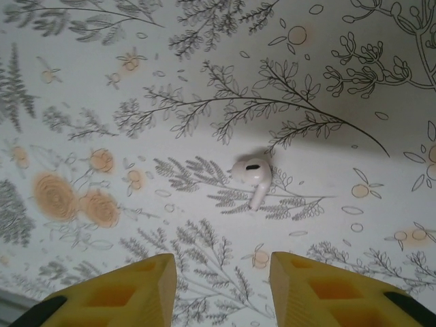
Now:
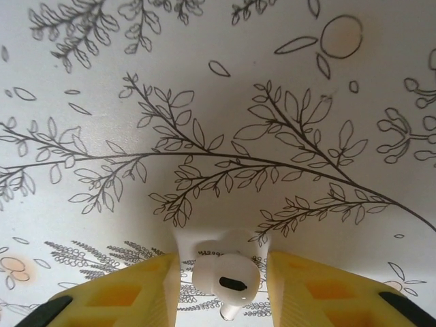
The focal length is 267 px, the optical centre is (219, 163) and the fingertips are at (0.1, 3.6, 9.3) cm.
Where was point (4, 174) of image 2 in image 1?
[143, 115]
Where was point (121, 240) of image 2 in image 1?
[193, 155]
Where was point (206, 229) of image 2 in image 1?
[240, 145]
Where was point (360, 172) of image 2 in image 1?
[320, 103]
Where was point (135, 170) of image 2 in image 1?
[205, 109]
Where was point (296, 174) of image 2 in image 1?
[285, 107]
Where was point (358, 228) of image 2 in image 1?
[327, 141]
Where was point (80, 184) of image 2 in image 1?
[177, 120]
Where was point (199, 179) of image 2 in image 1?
[236, 113]
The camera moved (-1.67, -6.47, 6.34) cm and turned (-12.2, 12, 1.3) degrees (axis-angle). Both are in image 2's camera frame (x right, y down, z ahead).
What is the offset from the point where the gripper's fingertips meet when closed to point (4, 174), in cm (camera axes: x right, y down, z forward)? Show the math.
Same point in image 1: (143, 115)
Lens distortion: small
Without the rotation = (143, 115) rotated by (12.2, -12, -1.3) degrees = (68, 48)
Parallax in y = 48 − 174 = -126 px
Pixels from centre = 48 − 163 = -115 px
Depth = (focal length × move down − pixels from centre × move ahead) ÷ parallax = (267 × (-6.47) − (-115) × 6.34) ÷ (-126) = (-1727.49 − (-729.1)) ÷ (-126) = -998.39 ÷ (-126) = 7.9 cm
Right of the camera = (x − centre x) × depth ÷ focal length = (4 − 219) × 7.9 ÷ 267 = -6.4 cm
Down from the camera = (y − centre y) × depth ÷ focal length = (174 − 163) × 7.9 ÷ 267 = 0.3 cm
Offset = (right, down, depth) − fingertips = (-6.4, 0.3, 7.9) − (0.1, 3.6, 9.3) = (-6.5, -3.3, -1.4) cm
Between the fingers? no
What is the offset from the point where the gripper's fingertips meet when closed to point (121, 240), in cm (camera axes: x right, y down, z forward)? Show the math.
Same point in image 1: (193, 155)
Lens distortion: small
Without the rotation = (193, 155) rotated by (12.2, -12, -1.3) degrees = (132, 96)
Parallax in y = 96 − 240 = -144 px
Pixels from centre = 96 − 163 = -67 px
Depth = (focal length × move down − pixels from centre × move ahead) ÷ parallax = (267 × (-6.47) − (-67) × 6.34) ÷ (-144) = (-1727.49 − (-424.78)) ÷ (-144) = -1302.71 ÷ (-144) = 9.0 cm
Right of the camera = (x − centre x) × depth ÷ focal length = (121 − 219) × 9.0 ÷ 267 = -3.3 cm
Down from the camera = (y − centre y) × depth ÷ focal length = (240 − 163) × 9.0 ÷ 267 = 2.6 cm
Offset = (right, down, depth) − fingertips = (-3.3, 2.6, 9.0) − (0.1, 3.6, 9.3) = (-3.4, -1.0, -0.3) cm
Between the fingers? maybe
